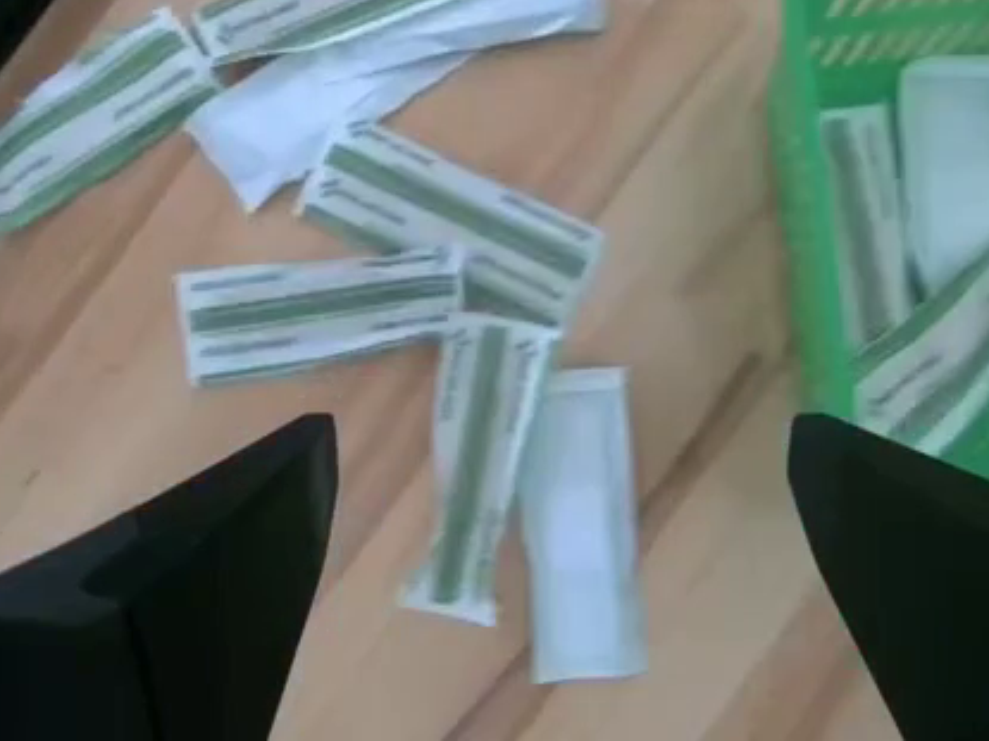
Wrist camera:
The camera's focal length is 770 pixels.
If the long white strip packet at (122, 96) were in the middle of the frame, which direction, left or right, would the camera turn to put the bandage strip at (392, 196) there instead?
right
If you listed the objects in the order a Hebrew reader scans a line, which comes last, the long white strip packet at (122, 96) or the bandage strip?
the long white strip packet
